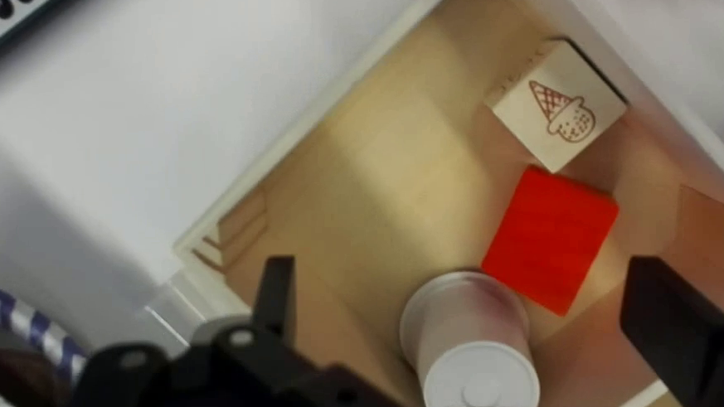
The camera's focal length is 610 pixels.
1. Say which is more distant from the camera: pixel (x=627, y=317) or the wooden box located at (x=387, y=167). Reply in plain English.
I think the wooden box located at (x=387, y=167).
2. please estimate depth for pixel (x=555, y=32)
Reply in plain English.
I'd say 21.5 centimeters.
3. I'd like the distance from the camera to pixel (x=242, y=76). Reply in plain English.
Roughly 23.3 centimeters.
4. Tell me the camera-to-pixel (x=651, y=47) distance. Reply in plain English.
Roughly 22.3 centimeters from the viewpoint.
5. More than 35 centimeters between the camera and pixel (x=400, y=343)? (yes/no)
no
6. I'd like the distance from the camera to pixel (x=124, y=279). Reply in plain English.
About 25.6 centimeters.
